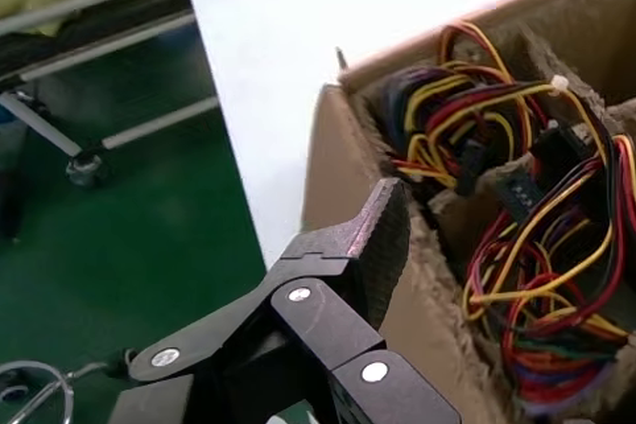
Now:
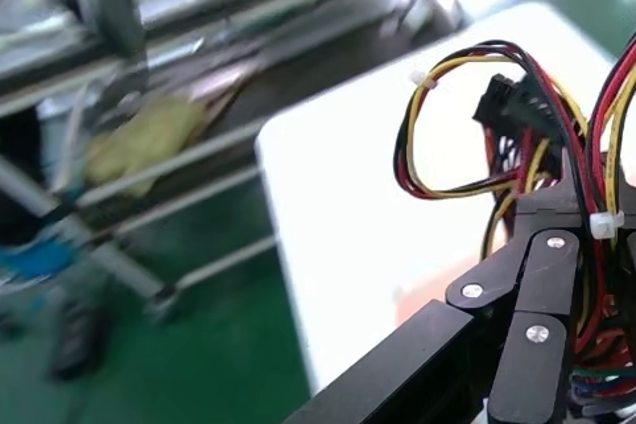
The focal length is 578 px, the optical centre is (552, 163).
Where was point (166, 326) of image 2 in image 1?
[93, 190]
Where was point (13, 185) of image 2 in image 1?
out of view
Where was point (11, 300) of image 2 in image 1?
out of view
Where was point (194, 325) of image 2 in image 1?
[124, 192]
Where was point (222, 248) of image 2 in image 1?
[152, 113]
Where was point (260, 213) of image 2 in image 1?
[195, 77]
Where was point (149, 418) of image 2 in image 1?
[78, 283]
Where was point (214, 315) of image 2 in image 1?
[146, 181]
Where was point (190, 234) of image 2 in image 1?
[115, 97]
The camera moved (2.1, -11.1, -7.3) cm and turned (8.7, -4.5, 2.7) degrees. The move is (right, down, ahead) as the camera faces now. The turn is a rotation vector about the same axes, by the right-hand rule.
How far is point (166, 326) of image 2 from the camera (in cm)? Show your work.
In image 1: (93, 190)
Lens distortion: too large to triangulate
Depth by eye ≈ 175.5 cm
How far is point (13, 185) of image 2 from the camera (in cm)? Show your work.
In image 1: out of view, so can't triangulate
Depth by eye ≈ 131.2 cm
